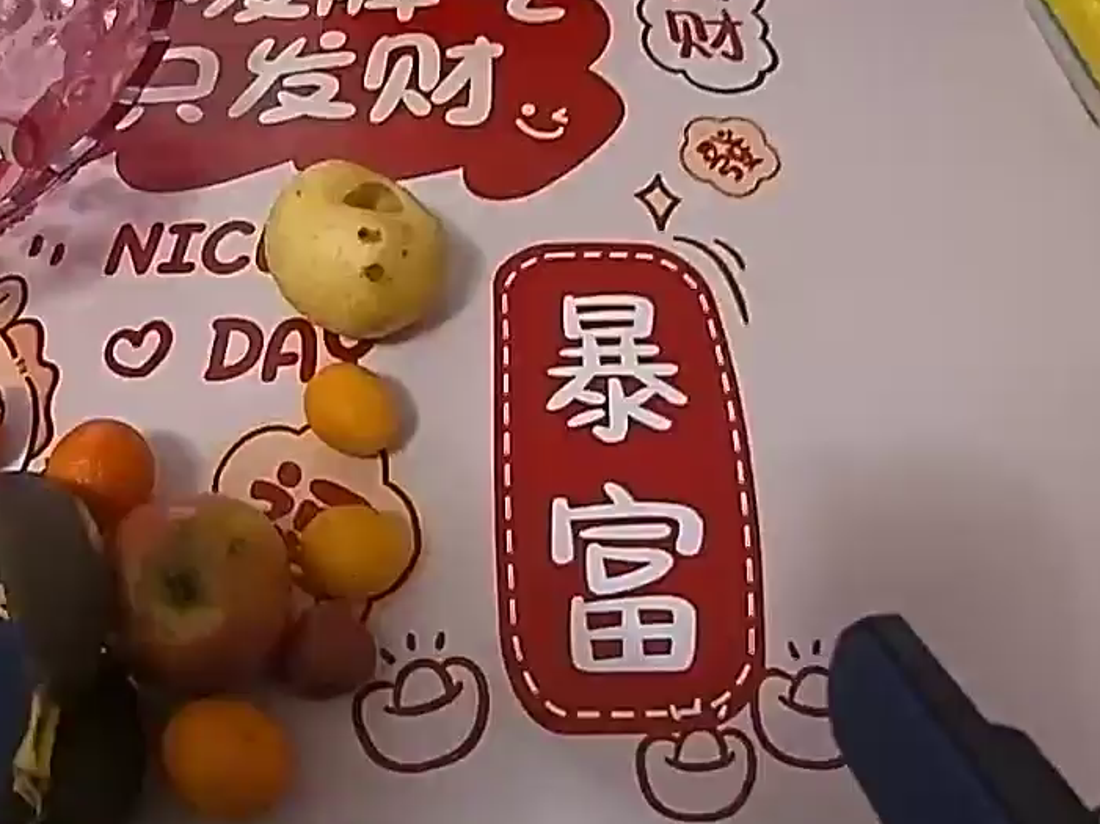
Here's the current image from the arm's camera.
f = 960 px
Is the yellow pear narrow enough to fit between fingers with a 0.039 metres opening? No
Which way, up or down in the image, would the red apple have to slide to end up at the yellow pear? up
